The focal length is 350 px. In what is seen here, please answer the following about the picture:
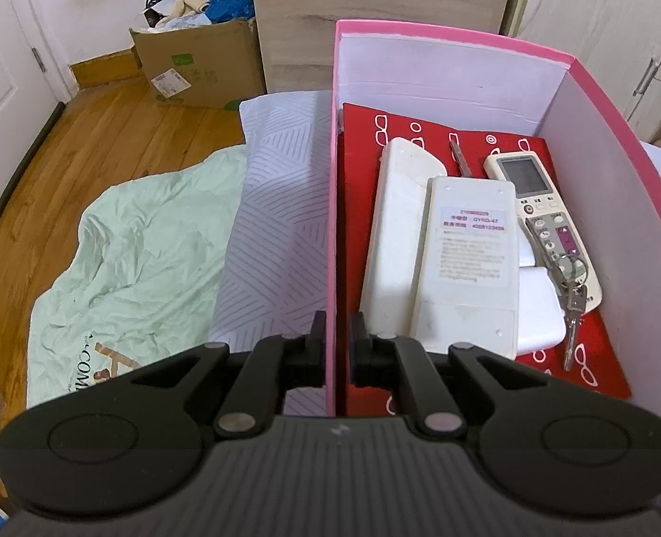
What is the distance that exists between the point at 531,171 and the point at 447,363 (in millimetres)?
233

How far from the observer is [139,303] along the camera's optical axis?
22.51 inches

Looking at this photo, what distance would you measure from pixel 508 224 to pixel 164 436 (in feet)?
0.653

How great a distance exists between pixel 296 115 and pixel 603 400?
12.95 inches

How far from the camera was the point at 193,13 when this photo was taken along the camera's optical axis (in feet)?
2.227

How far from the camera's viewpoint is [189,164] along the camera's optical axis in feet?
2.519

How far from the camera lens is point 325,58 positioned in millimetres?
600

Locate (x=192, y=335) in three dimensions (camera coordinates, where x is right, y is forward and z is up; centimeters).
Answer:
(-23.6, 56.6, -11.8)

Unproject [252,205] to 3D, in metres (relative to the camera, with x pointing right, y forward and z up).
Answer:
(-0.062, 0.270, 0.049)

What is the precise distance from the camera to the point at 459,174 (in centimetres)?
26.6

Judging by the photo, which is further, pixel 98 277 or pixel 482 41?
pixel 98 277

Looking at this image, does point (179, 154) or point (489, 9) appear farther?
point (179, 154)

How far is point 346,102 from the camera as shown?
272 millimetres

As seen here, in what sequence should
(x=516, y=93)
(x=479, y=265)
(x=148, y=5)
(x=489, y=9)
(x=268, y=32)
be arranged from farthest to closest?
(x=148, y=5) > (x=268, y=32) > (x=489, y=9) > (x=516, y=93) > (x=479, y=265)

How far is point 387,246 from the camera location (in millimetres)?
198

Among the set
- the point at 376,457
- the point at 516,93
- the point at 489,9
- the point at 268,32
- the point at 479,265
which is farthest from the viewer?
the point at 268,32

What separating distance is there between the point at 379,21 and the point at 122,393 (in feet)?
0.874

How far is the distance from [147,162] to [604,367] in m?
0.949

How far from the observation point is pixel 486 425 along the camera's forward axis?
58 mm

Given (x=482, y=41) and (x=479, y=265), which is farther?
(x=482, y=41)

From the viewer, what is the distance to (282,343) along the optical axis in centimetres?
9.5

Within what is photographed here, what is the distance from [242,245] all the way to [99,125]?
997 millimetres

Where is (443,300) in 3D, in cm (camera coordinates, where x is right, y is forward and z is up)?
(5.9, 17.9, -1.7)
